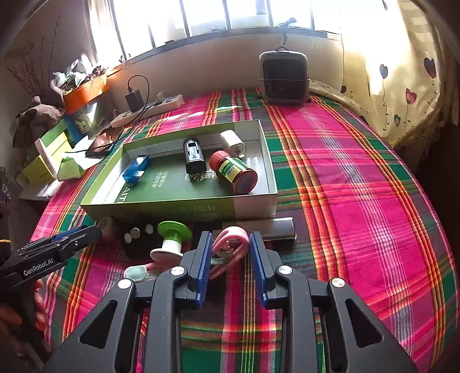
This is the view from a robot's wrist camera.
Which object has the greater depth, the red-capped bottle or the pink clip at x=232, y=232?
The red-capped bottle

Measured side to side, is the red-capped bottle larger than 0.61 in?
Yep

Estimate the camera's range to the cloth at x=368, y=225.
5.5 in

